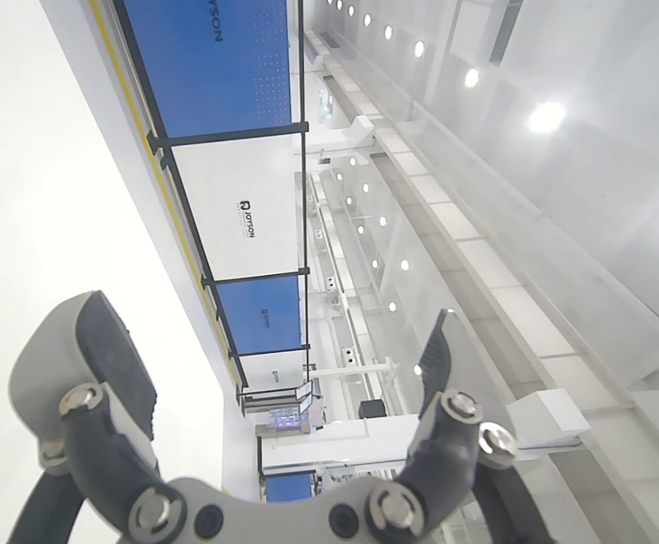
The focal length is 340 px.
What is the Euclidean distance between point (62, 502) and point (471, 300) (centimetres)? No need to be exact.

432 cm

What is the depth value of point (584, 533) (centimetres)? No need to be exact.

262 cm

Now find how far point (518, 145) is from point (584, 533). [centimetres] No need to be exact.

328 cm

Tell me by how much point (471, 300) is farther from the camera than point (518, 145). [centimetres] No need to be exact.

69 cm

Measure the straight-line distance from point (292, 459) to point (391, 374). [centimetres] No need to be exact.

215 cm

